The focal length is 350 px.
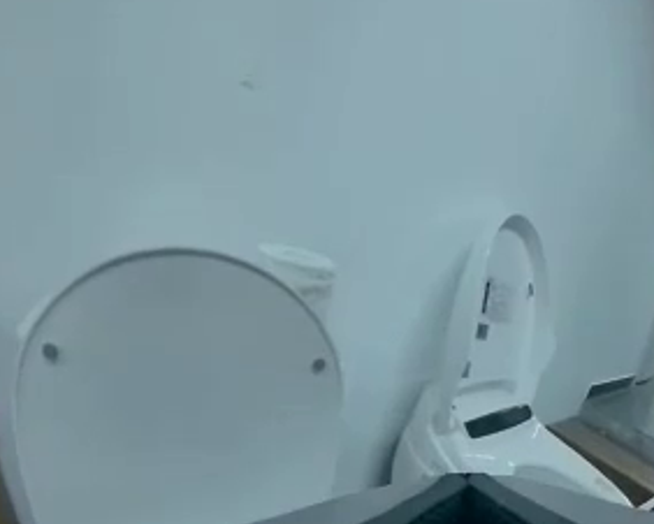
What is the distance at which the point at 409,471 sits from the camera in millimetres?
755

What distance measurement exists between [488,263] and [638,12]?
4.439 feet

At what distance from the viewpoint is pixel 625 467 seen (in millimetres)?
972

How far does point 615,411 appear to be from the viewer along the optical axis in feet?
4.619

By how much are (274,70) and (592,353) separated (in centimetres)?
175.8

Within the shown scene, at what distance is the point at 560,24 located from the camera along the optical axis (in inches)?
31.04

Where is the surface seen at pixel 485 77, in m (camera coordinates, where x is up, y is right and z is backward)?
(0.467, 0.354, -0.755)

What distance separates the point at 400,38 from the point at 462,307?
60.1 cm

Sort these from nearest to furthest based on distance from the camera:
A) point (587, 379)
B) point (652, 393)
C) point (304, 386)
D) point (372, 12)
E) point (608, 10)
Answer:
1. point (304, 386)
2. point (372, 12)
3. point (608, 10)
4. point (587, 379)
5. point (652, 393)

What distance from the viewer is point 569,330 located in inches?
46.97

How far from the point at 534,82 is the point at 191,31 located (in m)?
0.831

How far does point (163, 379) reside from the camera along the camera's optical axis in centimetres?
35.5

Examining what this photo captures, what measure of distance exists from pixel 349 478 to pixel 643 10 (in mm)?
2102

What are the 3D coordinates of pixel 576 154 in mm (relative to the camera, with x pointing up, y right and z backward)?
(393, 794, -948)

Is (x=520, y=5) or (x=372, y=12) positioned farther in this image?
(x=520, y=5)

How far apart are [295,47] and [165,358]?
0.536 meters

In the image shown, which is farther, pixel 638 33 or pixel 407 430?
pixel 638 33

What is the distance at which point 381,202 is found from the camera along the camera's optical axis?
0.740 metres

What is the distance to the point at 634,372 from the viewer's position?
175.1cm

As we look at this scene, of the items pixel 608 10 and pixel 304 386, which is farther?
pixel 608 10

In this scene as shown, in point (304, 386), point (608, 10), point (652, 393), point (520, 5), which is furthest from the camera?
point (652, 393)

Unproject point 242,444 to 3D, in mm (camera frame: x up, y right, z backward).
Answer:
(-202, -107, -389)

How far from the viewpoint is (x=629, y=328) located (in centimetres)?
150.9
